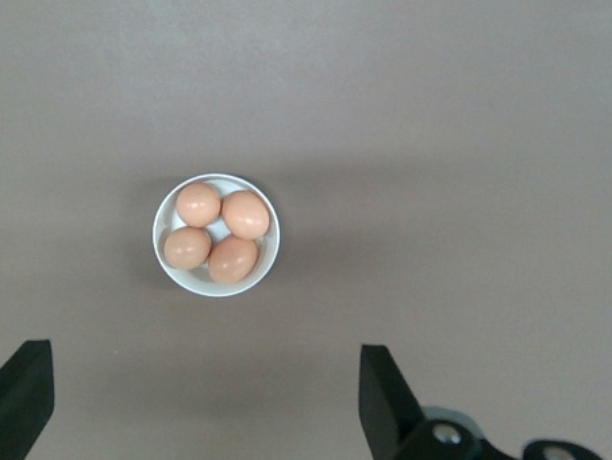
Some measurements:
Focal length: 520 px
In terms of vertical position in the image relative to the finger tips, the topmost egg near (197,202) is further up.
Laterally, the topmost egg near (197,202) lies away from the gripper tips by 3.0 centimeters left.
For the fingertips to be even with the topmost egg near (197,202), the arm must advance 31.9 centimeters.
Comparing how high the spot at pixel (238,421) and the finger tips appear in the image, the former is lower.
